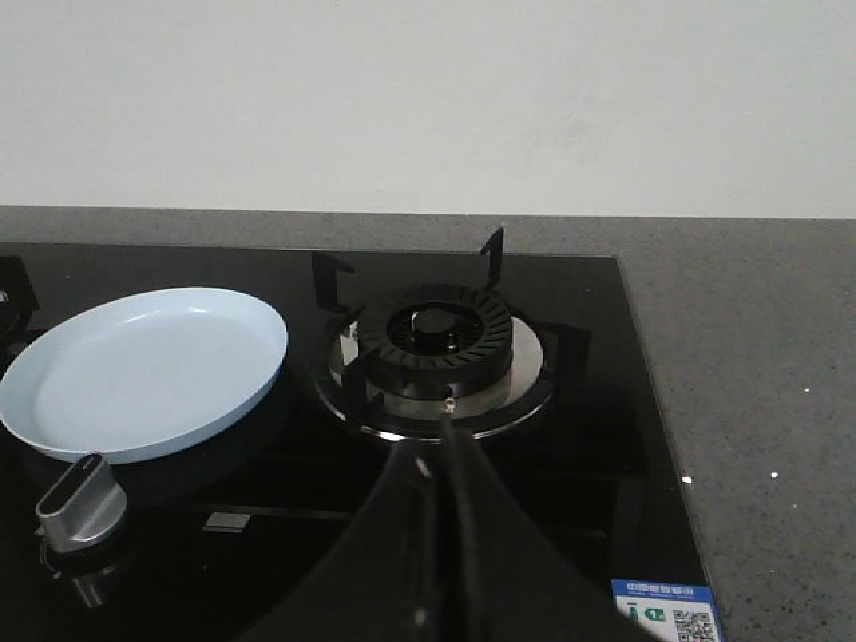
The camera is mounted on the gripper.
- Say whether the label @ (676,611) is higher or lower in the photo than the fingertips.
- Lower
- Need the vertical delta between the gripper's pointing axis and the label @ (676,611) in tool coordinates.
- Down: 16.8 centimetres
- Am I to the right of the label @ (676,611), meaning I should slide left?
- No
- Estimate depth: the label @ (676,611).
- Approx. 30.5 centimetres
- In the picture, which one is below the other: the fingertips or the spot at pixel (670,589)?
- The spot at pixel (670,589)
